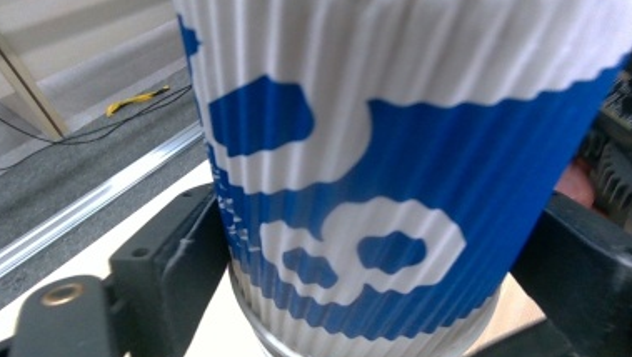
[request] How far does the camera sit from point [184, 314] (cm)?
[reply] Roughly 7.2 centimeters from the viewpoint.
[request] Along the viewing direction, how far away is point [22, 219] (cm)?
[reply] About 121.5 centimeters from the camera.
[request] Depth of point [627, 142] from the viewer (cm)?
[reply] 11.2 centimeters, roughly.
[request] How much more distant than point [247, 199] is point [127, 32] (cm)?
[reply] Approximately 146.4 centimeters.
[request] Checking: how far is point [54, 37] from my camera right now (cm)?
[reply] Maybe 130.6 centimeters.
[request] Report the point-to-point distance between point [184, 314] and point [127, 32]. (Unit: cm)
[reply] Around 175.7 centimeters, point to point.
